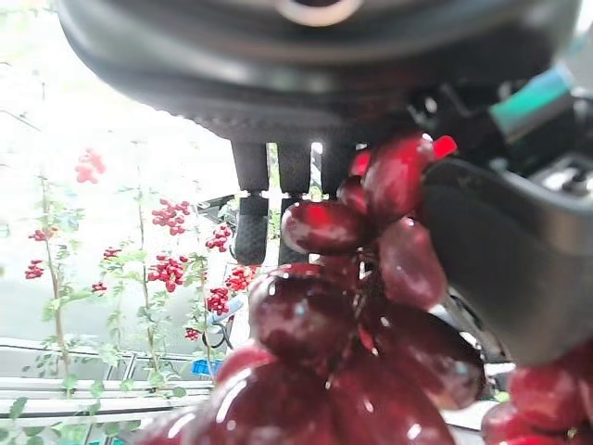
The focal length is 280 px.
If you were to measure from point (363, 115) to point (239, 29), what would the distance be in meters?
0.03

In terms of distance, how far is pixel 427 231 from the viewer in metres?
0.07

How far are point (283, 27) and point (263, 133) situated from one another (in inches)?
1.43

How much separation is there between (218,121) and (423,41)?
44 mm

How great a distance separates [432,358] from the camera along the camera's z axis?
2.75 inches

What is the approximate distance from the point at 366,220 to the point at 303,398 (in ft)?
0.17

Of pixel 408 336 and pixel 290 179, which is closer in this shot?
pixel 408 336

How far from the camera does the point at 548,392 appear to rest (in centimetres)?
6.8

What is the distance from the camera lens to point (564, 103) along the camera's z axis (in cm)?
5.5

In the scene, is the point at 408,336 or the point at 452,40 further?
the point at 408,336

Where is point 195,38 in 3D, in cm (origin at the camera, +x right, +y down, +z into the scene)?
(-1.8, -3.1, 4.5)

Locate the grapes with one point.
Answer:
(343, 344)

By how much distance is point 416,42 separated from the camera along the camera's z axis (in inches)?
1.79

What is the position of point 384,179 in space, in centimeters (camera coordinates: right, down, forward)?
(2.0, -1.4, 7.6)

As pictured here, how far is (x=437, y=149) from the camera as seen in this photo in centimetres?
7.2

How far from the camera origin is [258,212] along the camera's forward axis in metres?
0.14

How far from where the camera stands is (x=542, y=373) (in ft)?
0.23

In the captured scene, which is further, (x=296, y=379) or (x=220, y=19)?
(x=296, y=379)
